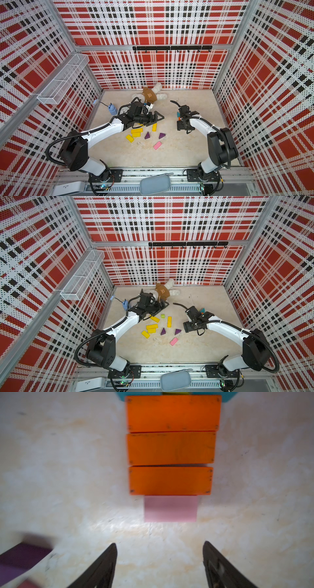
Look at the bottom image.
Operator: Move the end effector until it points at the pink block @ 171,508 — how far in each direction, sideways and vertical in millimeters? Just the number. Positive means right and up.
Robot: 16, 12
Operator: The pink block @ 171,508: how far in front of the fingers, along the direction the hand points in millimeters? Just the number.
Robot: 43
